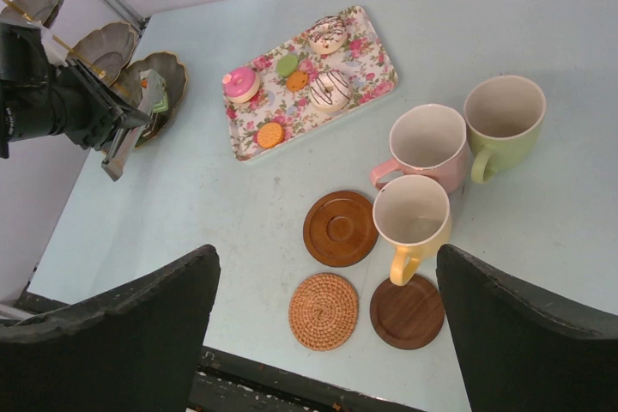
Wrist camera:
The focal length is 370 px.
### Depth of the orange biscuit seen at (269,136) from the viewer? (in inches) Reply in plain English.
Seen from the camera, the orange biscuit seen at (269,136) lies at a depth of 24.3 in.

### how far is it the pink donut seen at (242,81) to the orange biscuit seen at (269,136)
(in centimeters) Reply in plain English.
Going straight from the pink donut seen at (242,81) to the orange biscuit seen at (269,136) covers 12.9 cm.

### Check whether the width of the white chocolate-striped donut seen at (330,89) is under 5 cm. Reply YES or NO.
NO

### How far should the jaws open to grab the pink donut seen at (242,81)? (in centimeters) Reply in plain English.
Edge to edge, the pink donut seen at (242,81) spans 6.7 cm.

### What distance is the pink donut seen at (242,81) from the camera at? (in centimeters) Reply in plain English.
From the viewpoint of this photo, the pink donut seen at (242,81) is 66.1 cm away.

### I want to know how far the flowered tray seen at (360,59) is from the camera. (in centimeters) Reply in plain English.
The distance from the camera to the flowered tray seen at (360,59) is 61.7 cm.

